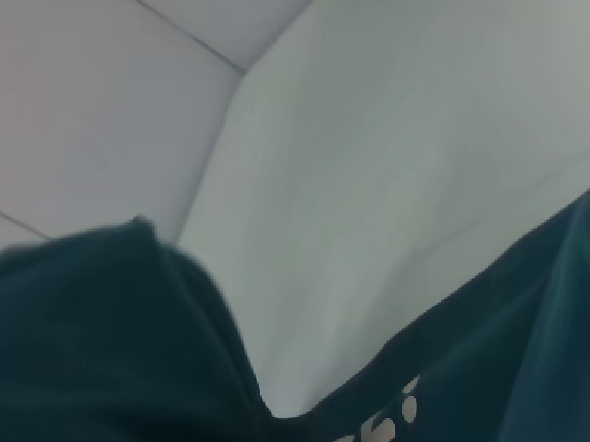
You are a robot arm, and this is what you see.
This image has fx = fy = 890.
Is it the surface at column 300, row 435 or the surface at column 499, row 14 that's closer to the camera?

the surface at column 300, row 435

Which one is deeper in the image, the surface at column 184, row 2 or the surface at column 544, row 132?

the surface at column 184, row 2

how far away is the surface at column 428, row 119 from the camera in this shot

around 66 centimetres

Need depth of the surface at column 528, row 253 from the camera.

around 45 centimetres

